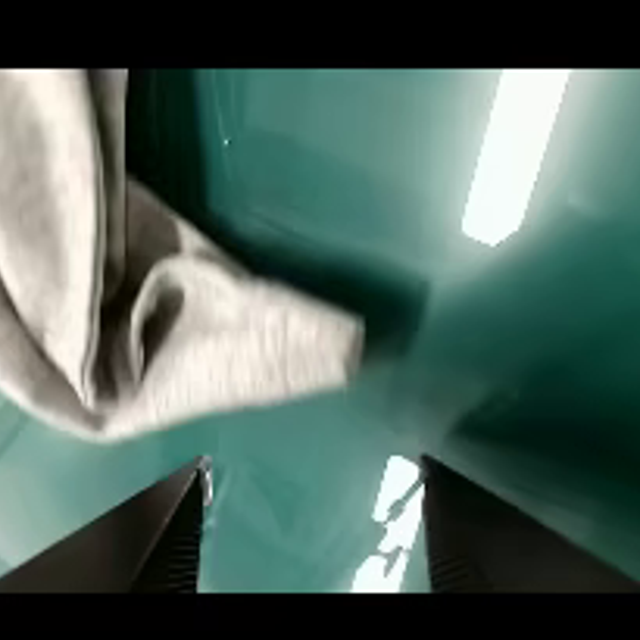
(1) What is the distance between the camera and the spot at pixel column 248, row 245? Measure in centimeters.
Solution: 14.9 centimeters
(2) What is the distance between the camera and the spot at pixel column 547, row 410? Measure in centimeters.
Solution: 12.5 centimeters
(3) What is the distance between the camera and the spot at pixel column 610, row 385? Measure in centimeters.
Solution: 11.7 centimeters
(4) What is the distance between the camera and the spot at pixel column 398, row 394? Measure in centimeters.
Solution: 14.2 centimeters
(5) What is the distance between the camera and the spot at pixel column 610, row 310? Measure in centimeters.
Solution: 11.2 centimeters
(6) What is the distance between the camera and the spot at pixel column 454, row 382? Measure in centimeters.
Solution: 13.4 centimeters
